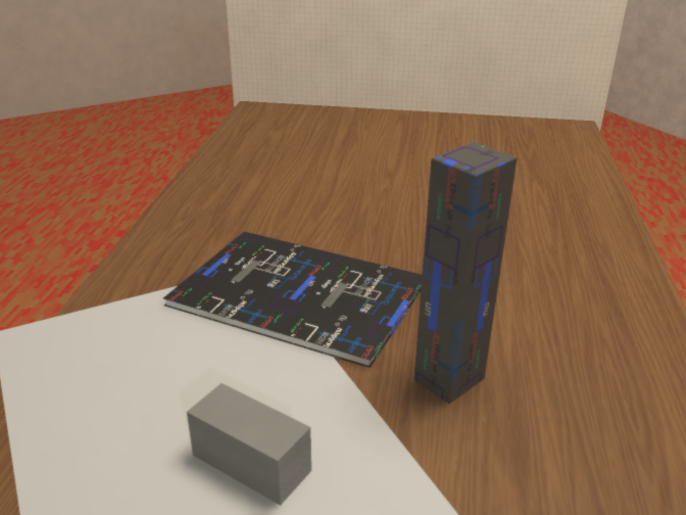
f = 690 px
How far away does the block located at <250, 442> sit from the point where this was shot?
Answer:
45 centimetres from the camera.
Which one is closer to the lens, the box located at <461, 267> or the book located at <300, 296>, in this image?
Answer:
The box is closer to the camera.
I want to know how far the point at <249, 40> is from the camera.
Answer:
It's about 113 centimetres away.
The point at <584, 508>: less than 28 centimetres from camera? Answer yes or no.
Answer:
No
Range to the point at <237, 261>?
Answer:
72 centimetres, roughly.
